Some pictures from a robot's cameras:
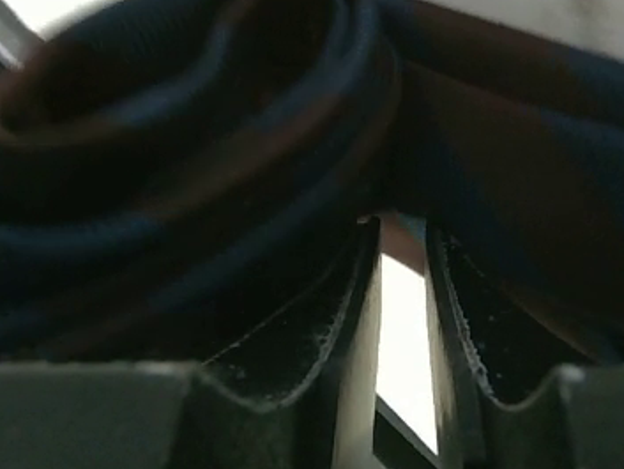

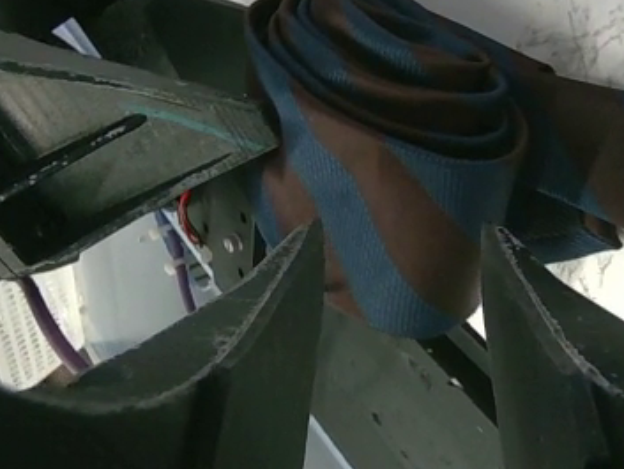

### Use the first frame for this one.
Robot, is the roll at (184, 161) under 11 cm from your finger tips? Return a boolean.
True

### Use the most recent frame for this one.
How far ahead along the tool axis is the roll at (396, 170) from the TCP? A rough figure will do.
2 cm.

